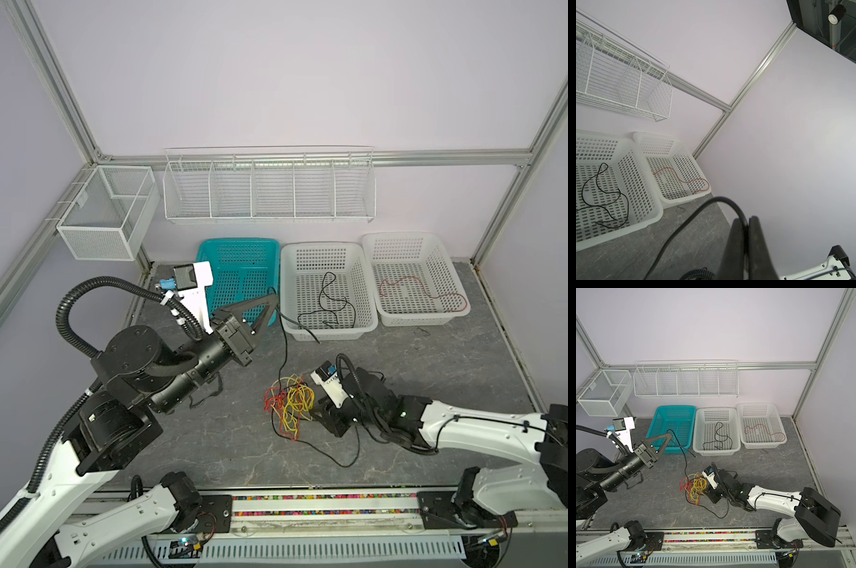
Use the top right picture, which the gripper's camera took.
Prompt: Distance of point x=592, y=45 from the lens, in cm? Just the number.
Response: 43.2

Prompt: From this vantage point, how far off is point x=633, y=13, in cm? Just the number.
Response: 48.7

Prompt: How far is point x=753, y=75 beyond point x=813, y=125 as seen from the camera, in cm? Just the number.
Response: 19.8

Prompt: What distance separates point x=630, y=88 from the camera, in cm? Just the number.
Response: 61.9

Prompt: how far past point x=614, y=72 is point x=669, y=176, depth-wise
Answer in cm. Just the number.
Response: 25.2

